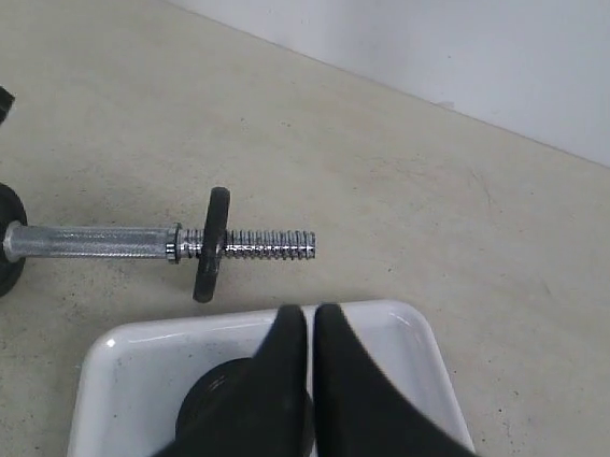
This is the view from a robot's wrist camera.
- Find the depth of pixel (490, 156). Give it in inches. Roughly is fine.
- about 24in
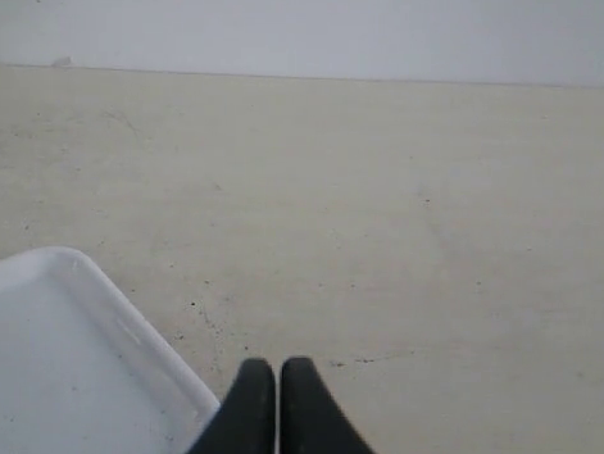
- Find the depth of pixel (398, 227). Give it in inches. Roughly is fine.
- about 18in
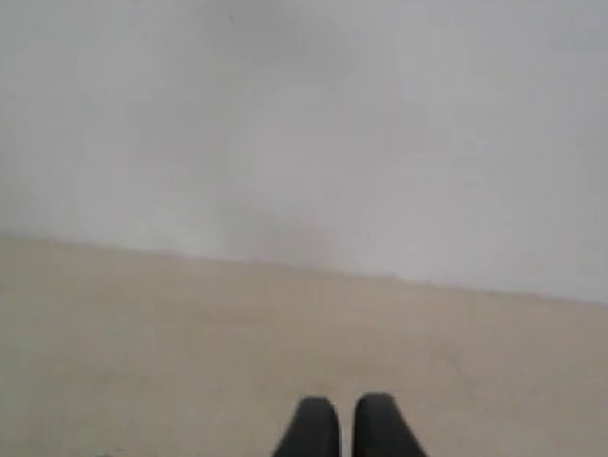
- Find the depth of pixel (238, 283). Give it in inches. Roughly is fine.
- about 30in
